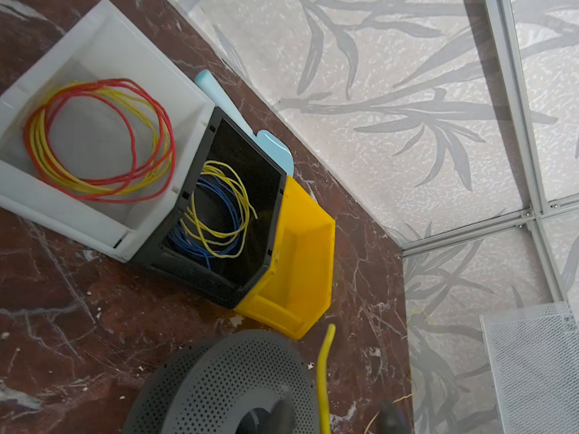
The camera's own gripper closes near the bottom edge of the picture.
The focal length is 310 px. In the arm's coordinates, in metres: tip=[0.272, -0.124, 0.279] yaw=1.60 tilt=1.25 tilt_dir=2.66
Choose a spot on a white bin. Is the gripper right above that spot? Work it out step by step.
White bin: at (59, 208)
Spot straight below the gripper: (20, 426)
Gap right in the image: about -0.040 m, after correcting for the viewing angle (in raw pixels, the point is right of the landing spot)
Gap up in the image: about 0.138 m
Image right, in the arm's axes = (cos(yaw), sin(yaw)) = (cos(1.60), sin(1.60)) = (-0.029, 1.000)
Image up, in the arm's axes = (-sin(yaw), cos(yaw)) = (-1.000, -0.029)
Move = gap right * image right + gap up * image up = -0.040 * (-0.029, 1.000) + 0.138 * (-1.000, -0.029) = (-0.137, -0.044) m
Goal = tip + move = (0.272, -0.124) + (-0.137, -0.044) = (0.135, -0.168) m
Distance to move = sqrt((-0.137)^2 + (-0.044)^2) = 0.144 m
Lined up (within 0.02 m)? 0.144 >= 0.02, so no
